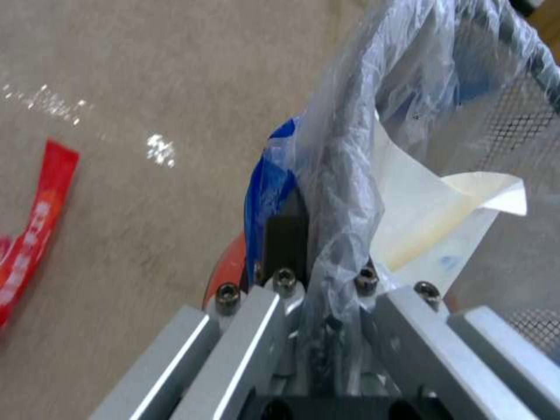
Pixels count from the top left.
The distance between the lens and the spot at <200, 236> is 18.1 in.
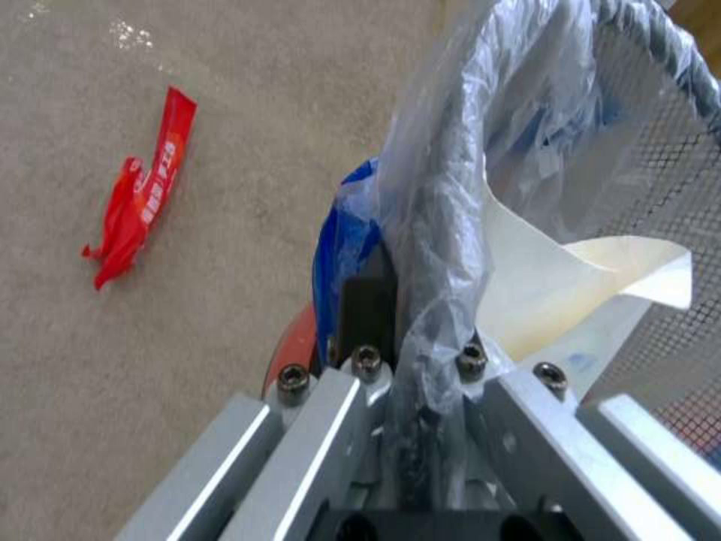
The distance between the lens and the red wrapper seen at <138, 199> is 17.3 in.
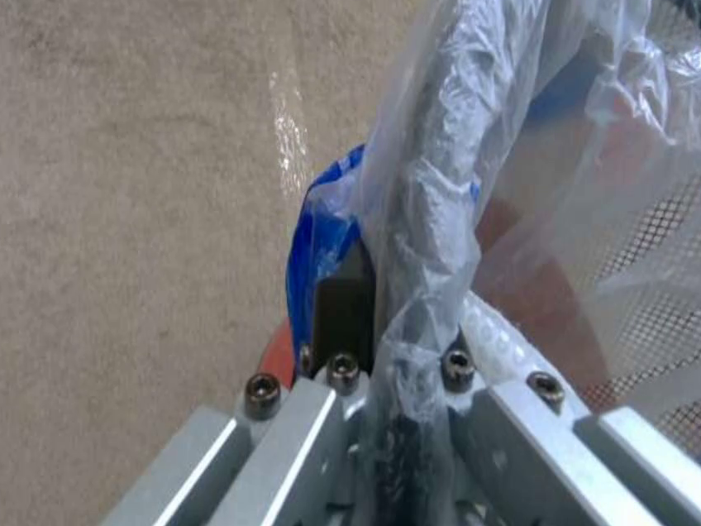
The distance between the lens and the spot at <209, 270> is 16.6 in.
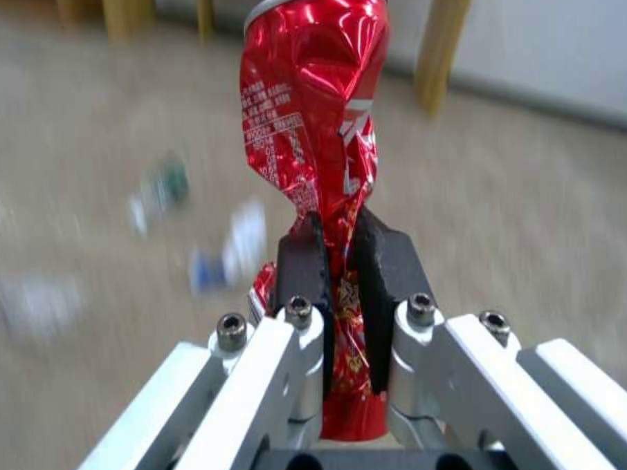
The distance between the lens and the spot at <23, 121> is 34.1 in.
